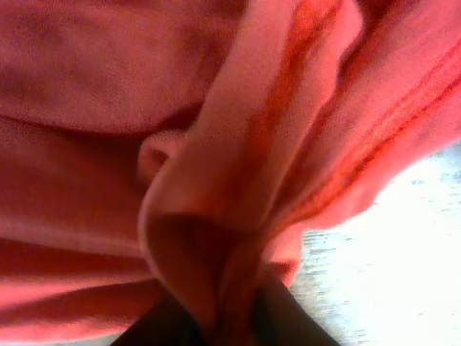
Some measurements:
**Question:** How far away is the orange-red cloth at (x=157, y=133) from the hand's fingertips (centimetres)?
**Answer:** 5.0

